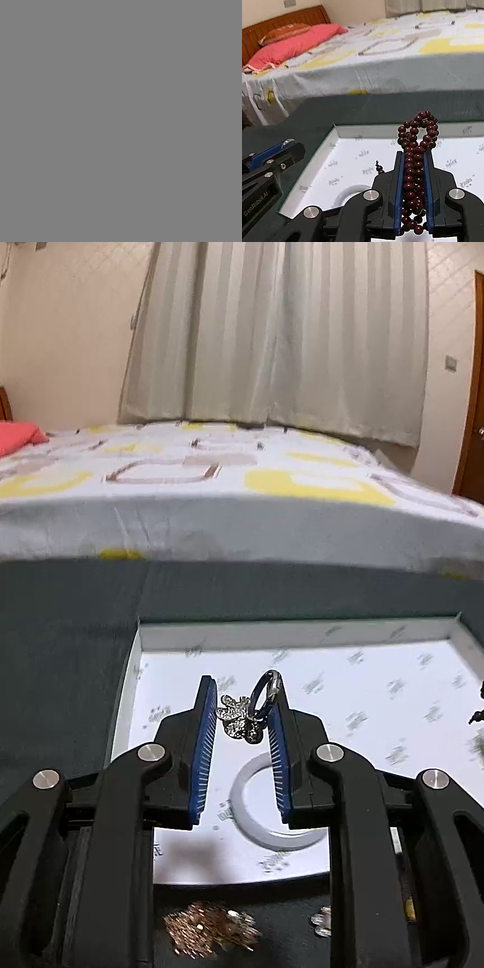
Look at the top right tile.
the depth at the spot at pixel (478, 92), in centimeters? about 41.0 cm
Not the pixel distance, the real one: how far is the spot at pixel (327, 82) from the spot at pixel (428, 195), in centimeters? about 65.9 cm
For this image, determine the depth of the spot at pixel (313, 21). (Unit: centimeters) about 198.4 cm
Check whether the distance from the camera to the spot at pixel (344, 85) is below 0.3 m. no
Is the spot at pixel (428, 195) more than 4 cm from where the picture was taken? yes
